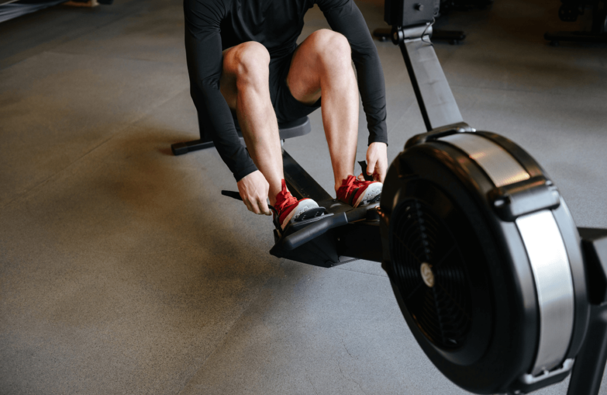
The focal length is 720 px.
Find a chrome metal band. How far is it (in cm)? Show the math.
Position in the image: (536, 251)
Edges: (480, 134), (564, 357)
Size in the image = √((564 - 480)² + (357 - 134)²) = 238 px
Real size ≈ 44.0 cm
Distance = focal length × real size / size in the image = 720 × 44.0 / 238 = 133.1 cm
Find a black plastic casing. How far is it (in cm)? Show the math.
Position in the image: (493, 267)
Edges: (431, 140), (529, 389)
Size in the image = √((529 - 431)² + (389 - 140)²) = 268 px
Real size ≈ 50.6 cm
Distance = focal length × real size / size in the image = 720 × 50.6 / 268 = 135.9 cm
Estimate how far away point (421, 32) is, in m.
1.93
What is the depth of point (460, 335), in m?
1.45
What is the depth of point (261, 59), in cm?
200.3
